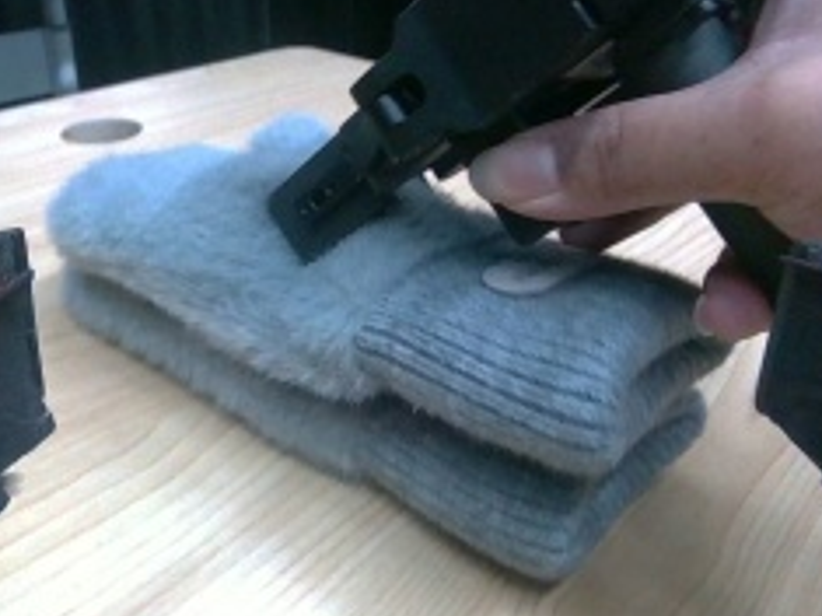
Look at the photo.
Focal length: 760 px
Teleop here, how wide is the ribbed cuff at <533, 379> so I can set the jaws? Approx. 6.9 centimetres.
I'd like the distance from the camera to the ribbed cuff at <533, 379>. Approx. 15.8 centimetres.
